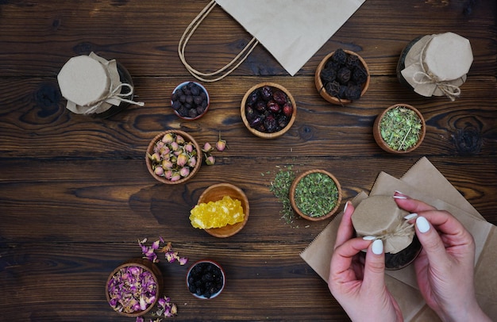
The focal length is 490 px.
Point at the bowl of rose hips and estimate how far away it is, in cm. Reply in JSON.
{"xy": [268, 110], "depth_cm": 63.6}
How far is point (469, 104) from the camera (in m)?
0.679
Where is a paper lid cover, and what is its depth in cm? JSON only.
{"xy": [383, 223], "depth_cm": 56.1}
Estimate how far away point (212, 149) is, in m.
0.665
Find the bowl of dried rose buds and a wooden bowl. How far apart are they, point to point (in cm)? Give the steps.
Bowl of dried rose buds: at (134, 287), depth ≈ 63.1 cm
Wooden bowl: at (144, 267), depth ≈ 62.6 cm
Difference across the image ≈ 3.0 cm
Depth difference = 63.1 − 62.6 = 0.5 cm
Distance = √(difference across the image² + depth difference²) = √(3.0² + 0.5²) = 3.0 cm
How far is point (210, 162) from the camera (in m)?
0.656
